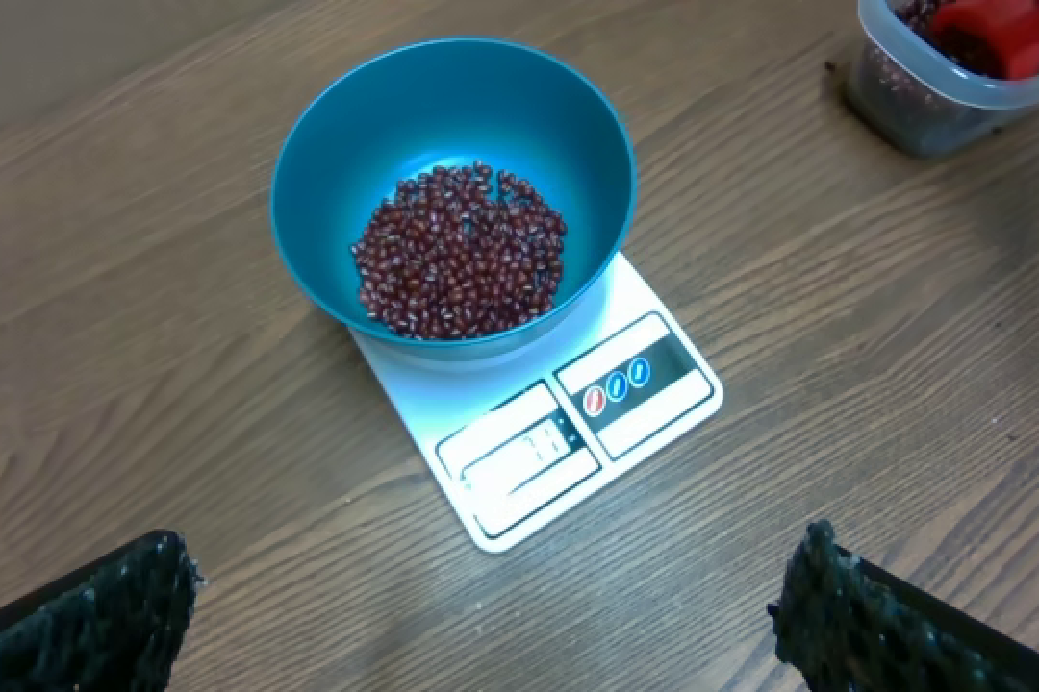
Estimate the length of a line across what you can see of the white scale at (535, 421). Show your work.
True size ≈ 15.1 cm
Edges: (419, 448), (660, 303)
Size in pixels = √((660 - 419)² + (448 - 303)²) = 281 px
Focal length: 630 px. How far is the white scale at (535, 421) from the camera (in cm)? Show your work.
Depth = focal length × true size / size in pixels = 630 × 15.1 / 281 = 33.9 cm
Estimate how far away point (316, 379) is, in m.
0.36
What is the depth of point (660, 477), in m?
0.33
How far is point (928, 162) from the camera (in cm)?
39.0
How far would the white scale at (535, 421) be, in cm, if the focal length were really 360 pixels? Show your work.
Depth = focal length × true size / size in pixels = 360 × 15.1 / 281 = 19.3 cm
